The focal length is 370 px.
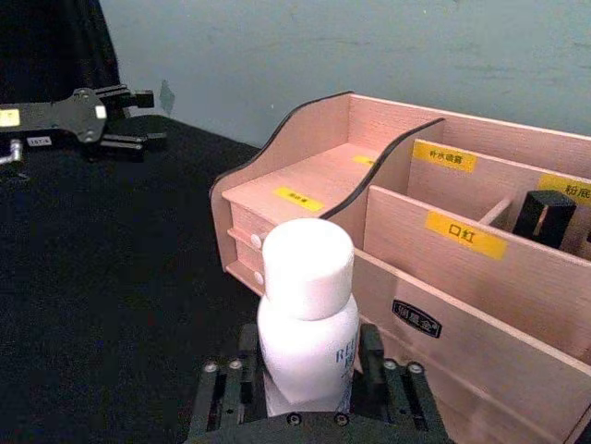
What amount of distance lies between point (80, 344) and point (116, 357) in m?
0.035

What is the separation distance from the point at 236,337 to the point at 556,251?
0.719 feet

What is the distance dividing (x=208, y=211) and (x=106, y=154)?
0.473 feet

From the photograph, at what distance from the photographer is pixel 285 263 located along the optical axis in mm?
121

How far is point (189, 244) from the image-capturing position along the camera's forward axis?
0.394m

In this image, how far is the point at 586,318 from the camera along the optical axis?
0.194 metres

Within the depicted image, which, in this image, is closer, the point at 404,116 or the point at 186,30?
the point at 404,116

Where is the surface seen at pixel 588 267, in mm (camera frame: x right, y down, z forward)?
(151, 23, 184)

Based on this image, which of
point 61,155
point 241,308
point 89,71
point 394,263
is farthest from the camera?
point 89,71

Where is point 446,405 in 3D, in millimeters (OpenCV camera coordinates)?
(95, 114, 223)

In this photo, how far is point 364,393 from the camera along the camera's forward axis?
24.2cm

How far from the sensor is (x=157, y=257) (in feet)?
1.226

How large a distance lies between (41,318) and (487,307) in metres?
0.347

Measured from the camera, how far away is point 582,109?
0.320m

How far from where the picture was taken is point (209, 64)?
0.652 meters

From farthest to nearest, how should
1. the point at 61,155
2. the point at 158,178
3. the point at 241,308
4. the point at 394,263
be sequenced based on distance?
the point at 61,155 > the point at 158,178 > the point at 241,308 > the point at 394,263

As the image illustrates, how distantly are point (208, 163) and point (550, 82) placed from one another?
0.454 metres

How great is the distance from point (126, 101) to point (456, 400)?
40.6 cm

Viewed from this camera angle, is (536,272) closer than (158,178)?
Yes

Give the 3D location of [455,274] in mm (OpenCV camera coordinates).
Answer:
(108, 35, 242)

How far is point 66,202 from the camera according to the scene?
48.0 centimetres

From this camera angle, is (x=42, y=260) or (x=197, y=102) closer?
(x=42, y=260)

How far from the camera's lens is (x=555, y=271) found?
19.6 cm
